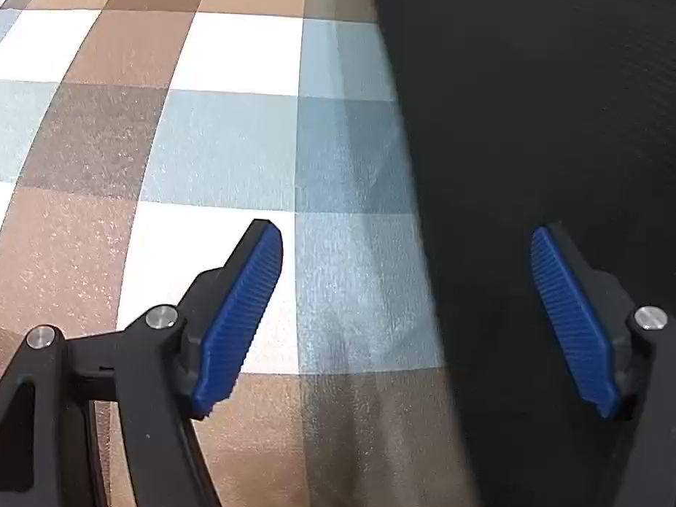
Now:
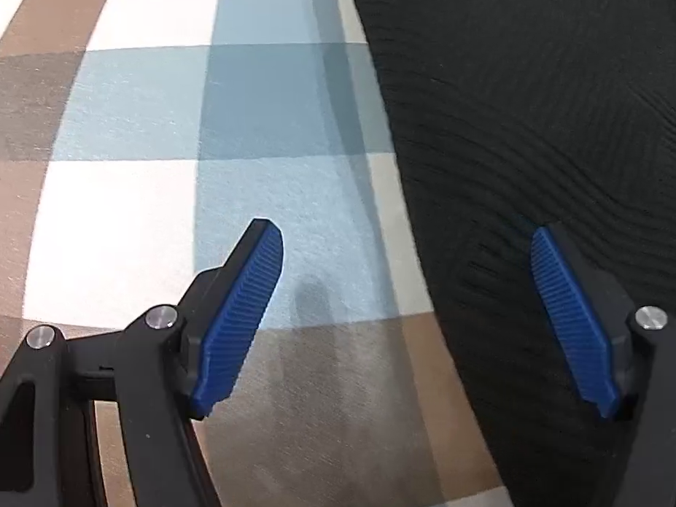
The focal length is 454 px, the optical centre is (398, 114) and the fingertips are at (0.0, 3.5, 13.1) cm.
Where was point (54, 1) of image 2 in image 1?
[125, 30]
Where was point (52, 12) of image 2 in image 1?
[125, 40]
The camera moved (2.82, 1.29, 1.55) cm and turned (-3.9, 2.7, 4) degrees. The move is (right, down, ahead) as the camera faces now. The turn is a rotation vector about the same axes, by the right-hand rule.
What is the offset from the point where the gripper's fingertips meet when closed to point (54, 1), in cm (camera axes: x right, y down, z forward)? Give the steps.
Same point in image 1: (125, 30)
Lens distortion: too large to triangulate
Depth ≈ 20.5 cm
Right of the camera ≈ -20.4 cm
Down from the camera ≈ -6.7 cm
Offset = (right, down, depth) − fingertips = (-20.4, -6.7, 20.5) − (0.0, 3.5, 13.1) = (-20.4, -10.2, 7.4) cm
Between the fingers? no
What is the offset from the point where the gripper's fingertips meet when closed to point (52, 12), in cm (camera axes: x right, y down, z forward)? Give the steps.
Same point in image 1: (125, 40)
Lens distortion: too large to triangulate
Depth ≈ 19.9 cm
Right of the camera ≈ -19.8 cm
Down from the camera ≈ -5.9 cm
Offset = (right, down, depth) − fingertips = (-19.8, -5.9, 19.9) − (0.0, 3.5, 13.1) = (-19.8, -9.4, 6.8) cm
Between the fingers? no
